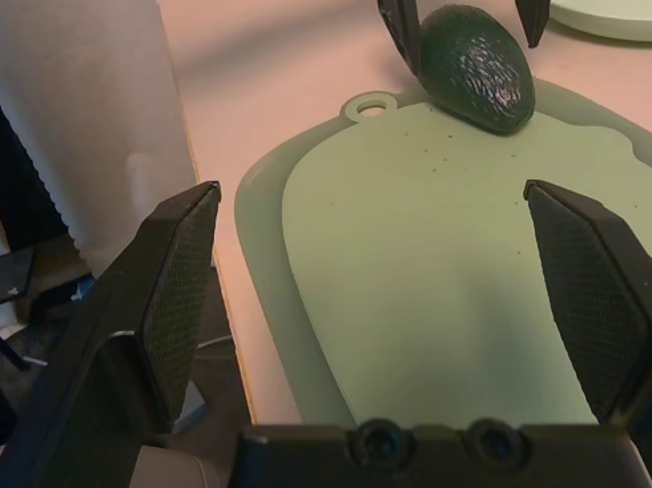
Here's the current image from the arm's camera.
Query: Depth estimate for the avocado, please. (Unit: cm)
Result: Approx. 30.3 centimeters.
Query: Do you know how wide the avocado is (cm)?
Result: Approx. 5.8 centimeters.
